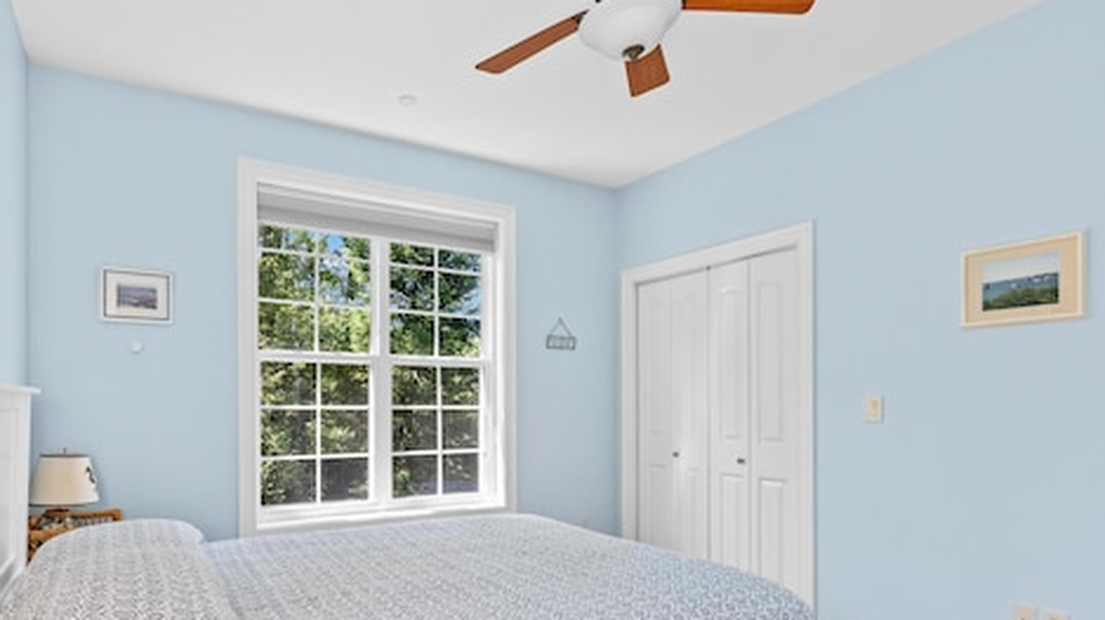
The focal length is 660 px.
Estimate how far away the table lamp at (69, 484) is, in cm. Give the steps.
Edge pixels: (63, 452), (63, 526)
Real span ≈ 29.2 cm
Span in the image = 526 - 452 = 74 px
Distance from the camera = focal length * real span / span in the image = 660 * 29.2 / 74 = 260.4 cm
